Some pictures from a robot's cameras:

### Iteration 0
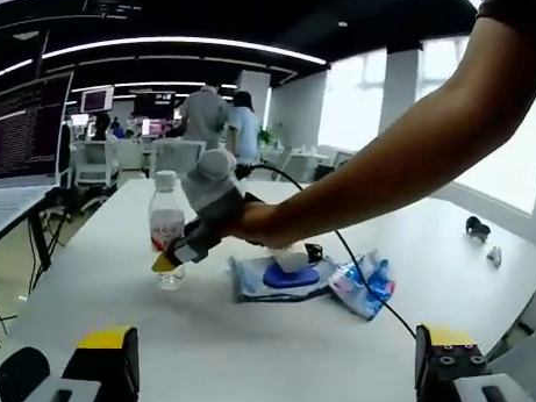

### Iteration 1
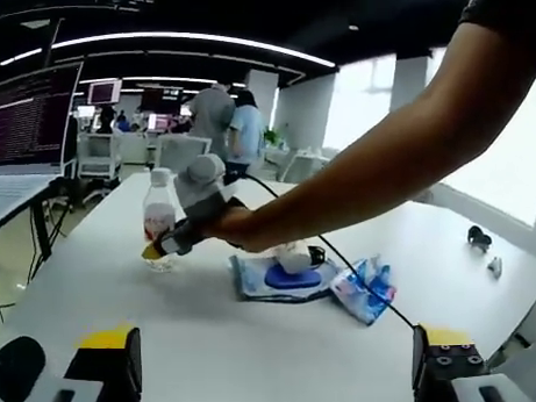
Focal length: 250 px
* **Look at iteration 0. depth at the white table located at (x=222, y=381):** 0.215 m.
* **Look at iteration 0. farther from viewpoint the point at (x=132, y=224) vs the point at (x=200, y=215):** The point at (x=132, y=224).
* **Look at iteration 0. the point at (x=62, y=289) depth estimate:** 0.290 m.
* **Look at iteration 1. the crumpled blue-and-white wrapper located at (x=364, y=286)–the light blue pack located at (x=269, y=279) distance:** 0.166 m.
